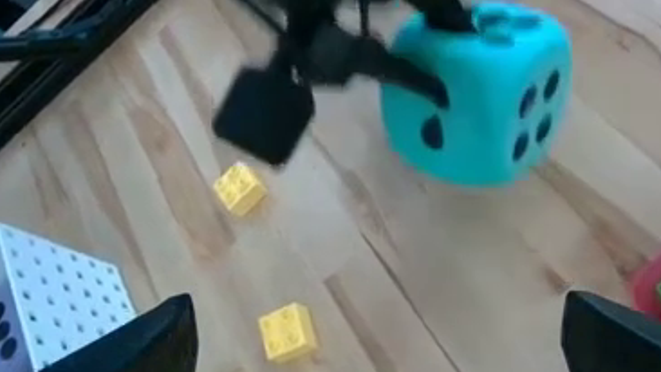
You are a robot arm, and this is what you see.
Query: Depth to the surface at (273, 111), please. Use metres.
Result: around 0.253m
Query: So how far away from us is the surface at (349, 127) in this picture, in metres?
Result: around 0.476m
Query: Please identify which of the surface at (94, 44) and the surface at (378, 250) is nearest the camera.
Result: the surface at (378, 250)
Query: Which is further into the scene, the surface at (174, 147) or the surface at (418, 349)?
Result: the surface at (174, 147)
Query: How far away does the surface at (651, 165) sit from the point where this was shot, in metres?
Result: around 0.359m
